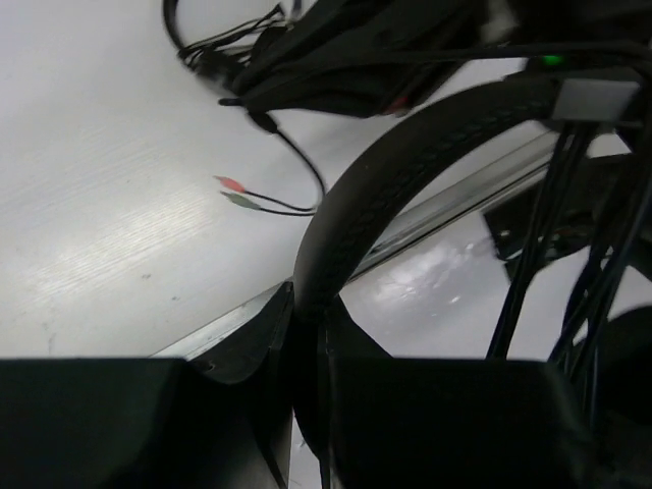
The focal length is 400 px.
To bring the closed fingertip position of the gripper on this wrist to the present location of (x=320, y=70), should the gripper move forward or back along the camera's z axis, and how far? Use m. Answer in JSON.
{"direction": "forward", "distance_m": 0.050}

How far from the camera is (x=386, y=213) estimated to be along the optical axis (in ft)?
0.313

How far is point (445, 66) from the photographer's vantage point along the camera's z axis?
209mm

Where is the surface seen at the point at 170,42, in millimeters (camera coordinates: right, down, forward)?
(-177, -235, 452)

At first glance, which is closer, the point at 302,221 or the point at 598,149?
the point at 302,221

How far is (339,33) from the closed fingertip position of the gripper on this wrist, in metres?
0.136

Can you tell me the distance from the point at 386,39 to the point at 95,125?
382mm

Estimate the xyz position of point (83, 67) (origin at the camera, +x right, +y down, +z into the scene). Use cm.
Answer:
(-26.6, -19.7, 43.3)

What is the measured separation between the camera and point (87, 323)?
44.6 cm

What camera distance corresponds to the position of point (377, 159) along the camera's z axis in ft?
0.319

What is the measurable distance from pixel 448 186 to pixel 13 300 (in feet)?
1.759

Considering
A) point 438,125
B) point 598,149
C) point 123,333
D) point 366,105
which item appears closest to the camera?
point 438,125

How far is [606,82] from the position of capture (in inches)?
3.48

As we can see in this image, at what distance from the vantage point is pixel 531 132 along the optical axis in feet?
1.873

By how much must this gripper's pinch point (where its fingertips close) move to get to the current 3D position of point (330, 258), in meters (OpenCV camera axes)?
(0.007, -0.014, -0.049)

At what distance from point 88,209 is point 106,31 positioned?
0.198 m

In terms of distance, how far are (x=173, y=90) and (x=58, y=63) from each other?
11.9cm

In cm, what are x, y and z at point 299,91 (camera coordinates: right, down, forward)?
(-1.4, -8.3, 21.0)

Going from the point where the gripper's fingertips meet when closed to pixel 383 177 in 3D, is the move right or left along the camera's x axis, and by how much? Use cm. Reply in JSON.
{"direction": "right", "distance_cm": 2.0}

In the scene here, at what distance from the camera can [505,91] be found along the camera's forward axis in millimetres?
90

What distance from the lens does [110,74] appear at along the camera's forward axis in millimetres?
439

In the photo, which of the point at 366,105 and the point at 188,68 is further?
the point at 188,68

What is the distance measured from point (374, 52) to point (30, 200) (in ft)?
1.376

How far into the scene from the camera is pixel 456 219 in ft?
1.775

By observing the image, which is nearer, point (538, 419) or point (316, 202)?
point (538, 419)

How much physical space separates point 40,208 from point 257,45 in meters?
0.293

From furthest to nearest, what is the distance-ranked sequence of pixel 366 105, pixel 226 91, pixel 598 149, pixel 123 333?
pixel 598 149 > pixel 123 333 > pixel 226 91 > pixel 366 105
